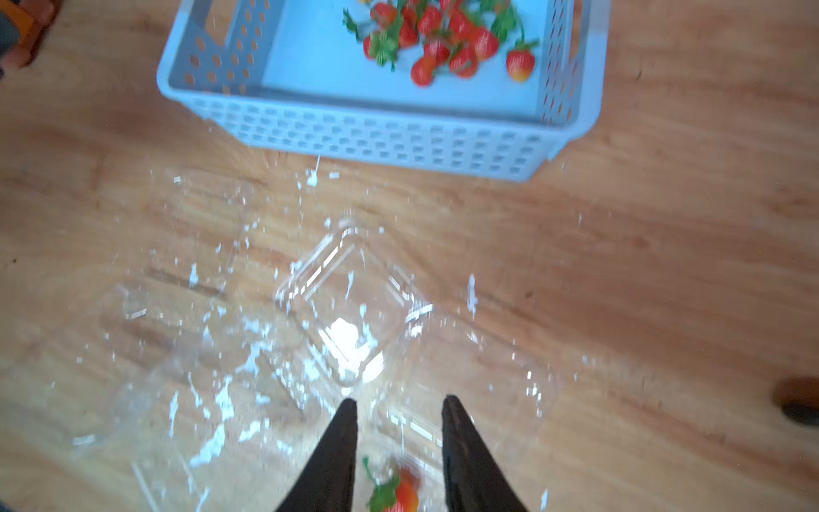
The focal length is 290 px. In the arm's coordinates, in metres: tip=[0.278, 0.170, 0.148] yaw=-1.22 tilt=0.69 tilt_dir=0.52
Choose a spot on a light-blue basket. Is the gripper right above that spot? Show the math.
Light-blue basket: at (291, 88)
Where the gripper would land: (426, 360)
Gap right in the image ~ -0.133 m
Gap up in the image ~ 0.237 m
Image right, in the arm's axes = (cos(yaw), sin(yaw)) = (cos(-1.22), sin(-1.22)) = (0.344, -0.939)
Image up, in the arm's axes = (-sin(yaw), cos(yaw)) = (0.939, 0.344)
Move = gap right * image right + gap up * image up = -0.133 * (0.344, -0.939) + 0.237 * (0.939, 0.344) = (0.177, 0.206) m
Goal = tip + move = (0.278, 0.170) + (0.177, 0.206) = (0.455, 0.376) m
Length of the move = sqrt(0.177**2 + 0.206**2) = 0.272 m
Lined up (within 0.02 m)? 0.272 >= 0.02, so no
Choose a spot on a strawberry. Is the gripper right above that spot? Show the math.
Strawberry: at (484, 43)
Where the gripper would land: (426, 360)
Gap right in the image ~ 0.055 m
Gap up in the image ~ 0.254 m
Image right, in the arm's axes = (cos(yaw), sin(yaw)) = (cos(-1.22), sin(-1.22)) = (0.344, -0.939)
Image up, in the arm's axes = (-sin(yaw), cos(yaw)) = (0.939, 0.344)
Move = gap right * image right + gap up * image up = 0.055 * (0.344, -0.939) + 0.254 * (0.939, 0.344) = (0.257, 0.036) m
Goal = tip + move = (0.278, 0.170) + (0.257, 0.036) = (0.535, 0.206) m
Length of the move = sqrt(0.257**2 + 0.036**2) = 0.260 m
Lined up (within 0.02 m)? 0.260 >= 0.02, so no
